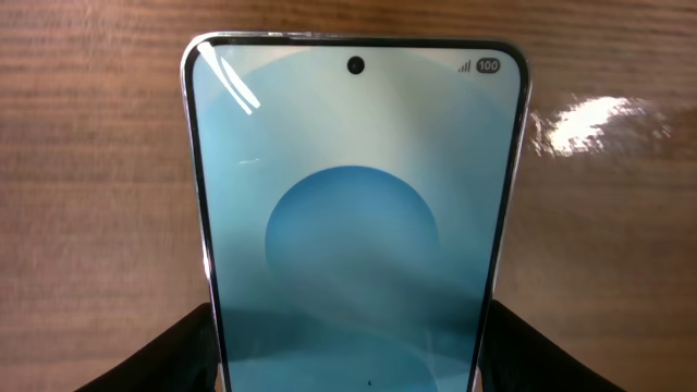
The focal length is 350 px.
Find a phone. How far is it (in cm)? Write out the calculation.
Location: (354, 130)
Opposite edges: (199, 212), (504, 212)
Apparent size = 504 - 199 = 305 px
True size ≈ 7.0 cm
Depth = focal length × true size / apparent size = 350 × 7.0 / 305 = 8.0 cm
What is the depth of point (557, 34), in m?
0.094
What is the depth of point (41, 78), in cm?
8.6
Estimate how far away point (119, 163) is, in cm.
9.5
